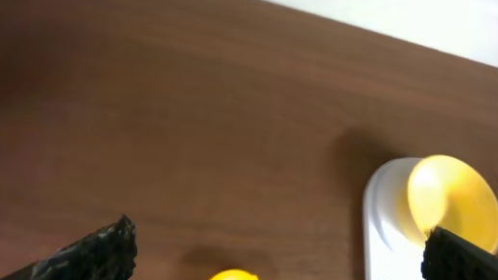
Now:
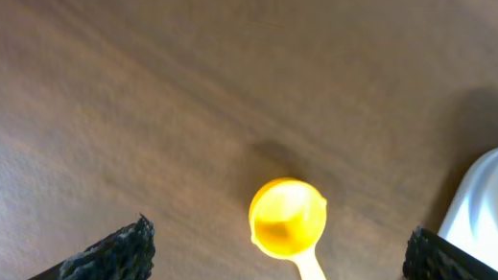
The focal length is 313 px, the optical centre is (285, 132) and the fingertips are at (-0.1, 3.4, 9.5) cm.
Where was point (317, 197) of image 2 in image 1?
[248, 276]
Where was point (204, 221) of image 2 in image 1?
out of view
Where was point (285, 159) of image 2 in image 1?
[213, 257]
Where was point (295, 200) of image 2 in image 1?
out of view
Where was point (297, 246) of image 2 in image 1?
out of view
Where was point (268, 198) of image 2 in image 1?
out of view
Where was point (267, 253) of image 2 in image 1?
out of view
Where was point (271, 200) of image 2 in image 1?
out of view
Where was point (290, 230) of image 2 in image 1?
out of view
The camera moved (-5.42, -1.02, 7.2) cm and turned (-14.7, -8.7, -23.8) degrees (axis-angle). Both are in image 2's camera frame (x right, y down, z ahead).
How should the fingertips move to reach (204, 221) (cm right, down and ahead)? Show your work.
Match in image 1: out of view, so can't triangulate
Estimated depth: about 27.3 cm
Right of the camera = (x - centre x) * depth / focal length = (204 - 285) * 27.3 / 313 = -7.1 cm
Down from the camera = (y - centre y) * depth / focal length = (221 - 132) * 27.3 / 313 = 7.8 cm
From the fingertips = (right, down, depth) - fingertips = (-7.1, 7.8, 27.3) - (-0.1, 3.4, 9.5) = (-7.0, 4.4, 17.8) cm
Between the fingers? no
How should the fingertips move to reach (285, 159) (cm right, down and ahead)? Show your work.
Match in image 1: (213, 257)
Lens distortion: small
With the camera's turn undone = (213, 257) rotated by (14.7, 8.7, 23.8) degrees = (238, 144)
Parallax in x = 238 - 285 = -47 px
Pixels from centre = 238 - 285 = -47 px
Depth = (focal length * move right - pixels from centre * move ahead) / parallax = (313 * (-5.42) - (-47) * 7.2) / (-47) = (-1696.46 - (-338.4)) / (-47) = -1358.06 / (-47) = 28.9 cm
Right of the camera = (x - centre x) * depth / focal length = (285 - 285) * 28.9 / 313 = 0.0 cm
Down from the camera = (y - centre y) * depth / focal length = (159 - 132) * 28.9 / 313 = 2.5 cm
From the fingertips = (right, down, depth) - fingertips = (0.0, 2.5, 28.9) - (-0.1, 3.4, 9.5) = (0.1, -0.9, 19.4) cm
Between the fingers? no
